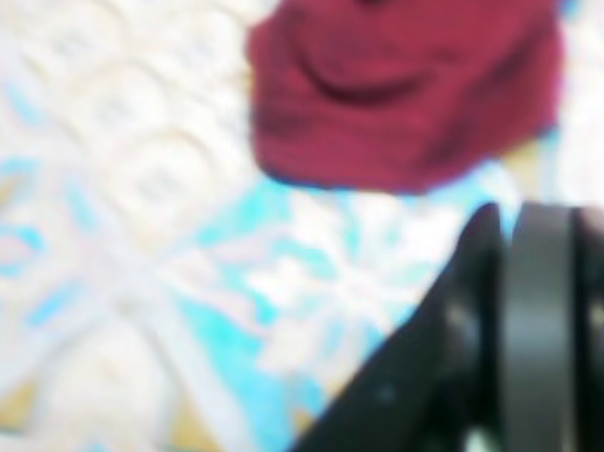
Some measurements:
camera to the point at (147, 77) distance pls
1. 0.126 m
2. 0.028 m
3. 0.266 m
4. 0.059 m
3.
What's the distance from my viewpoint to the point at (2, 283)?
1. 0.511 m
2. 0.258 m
2.
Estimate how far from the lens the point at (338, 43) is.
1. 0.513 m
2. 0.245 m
2.
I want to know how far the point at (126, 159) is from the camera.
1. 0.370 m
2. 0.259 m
2.
